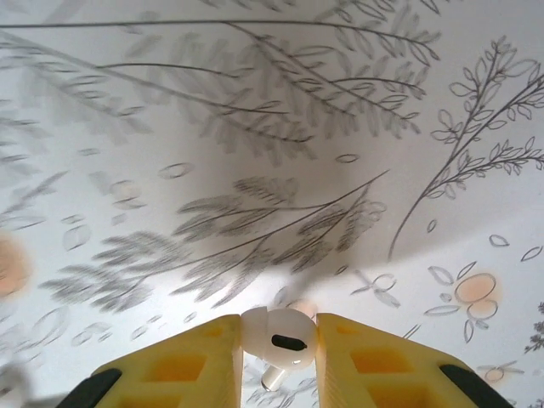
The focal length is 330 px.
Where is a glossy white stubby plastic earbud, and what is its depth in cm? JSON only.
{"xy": [280, 336], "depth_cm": 8.5}
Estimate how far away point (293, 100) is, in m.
0.085
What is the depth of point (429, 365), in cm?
6.3
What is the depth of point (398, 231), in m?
0.099
